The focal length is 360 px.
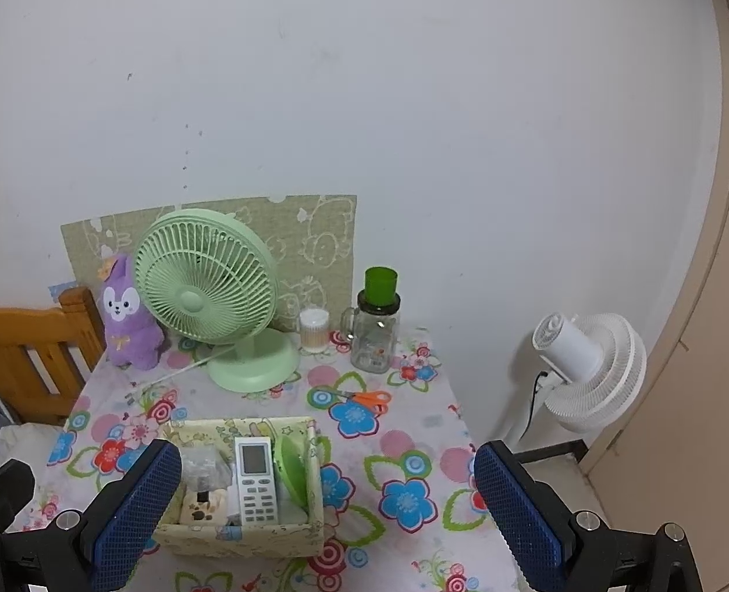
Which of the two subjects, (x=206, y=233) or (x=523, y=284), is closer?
(x=206, y=233)

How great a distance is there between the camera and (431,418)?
556mm

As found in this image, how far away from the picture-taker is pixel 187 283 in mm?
415

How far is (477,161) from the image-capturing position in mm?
622

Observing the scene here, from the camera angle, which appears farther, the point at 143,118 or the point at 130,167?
the point at 130,167

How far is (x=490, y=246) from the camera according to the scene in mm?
719

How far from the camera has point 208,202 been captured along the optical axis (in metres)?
0.581

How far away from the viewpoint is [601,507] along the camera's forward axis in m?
1.048

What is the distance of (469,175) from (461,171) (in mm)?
19

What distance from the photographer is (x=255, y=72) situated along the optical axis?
0.483 meters

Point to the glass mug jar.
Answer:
[376,331]

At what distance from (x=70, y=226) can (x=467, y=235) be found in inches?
31.70

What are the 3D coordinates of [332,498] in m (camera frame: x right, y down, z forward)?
(-0.038, 0.268, 0.420)

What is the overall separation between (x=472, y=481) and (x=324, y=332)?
37.4 centimetres

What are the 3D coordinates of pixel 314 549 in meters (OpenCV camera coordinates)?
(-0.050, 0.282, 0.326)

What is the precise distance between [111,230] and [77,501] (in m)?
0.495

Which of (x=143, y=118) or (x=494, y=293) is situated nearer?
(x=143, y=118)

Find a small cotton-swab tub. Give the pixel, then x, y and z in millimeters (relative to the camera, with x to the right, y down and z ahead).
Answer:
(315, 331), at (-90, 65, 654)

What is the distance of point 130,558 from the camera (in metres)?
0.055
